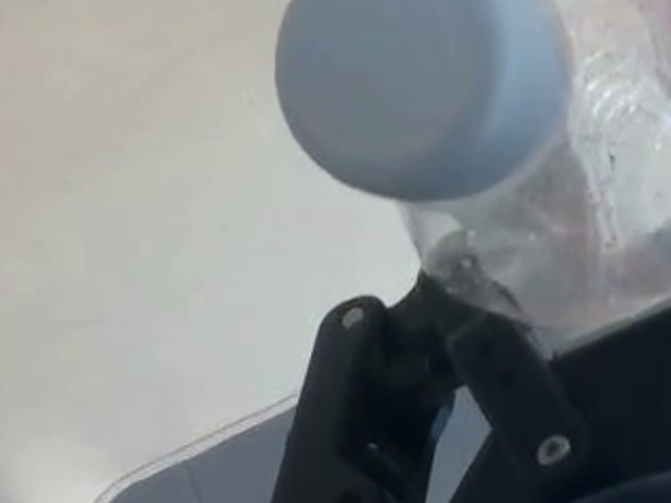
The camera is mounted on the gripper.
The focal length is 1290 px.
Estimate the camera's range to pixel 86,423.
Looking through the camera, pixel 86,423 is about 56.5 cm away.
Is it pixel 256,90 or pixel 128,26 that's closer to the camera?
Of pixel 256,90 and pixel 128,26, nearest the camera position is pixel 128,26.
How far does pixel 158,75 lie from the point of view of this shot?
In camera coordinates, pixel 158,75 has a depth of 31.4 cm.
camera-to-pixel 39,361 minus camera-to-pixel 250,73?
The depth gap between pixel 250,73 and the farther pixel 39,361 is 13.3 cm.
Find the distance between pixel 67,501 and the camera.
Pixel 67,501 appears at a camera distance of 65.5 cm.
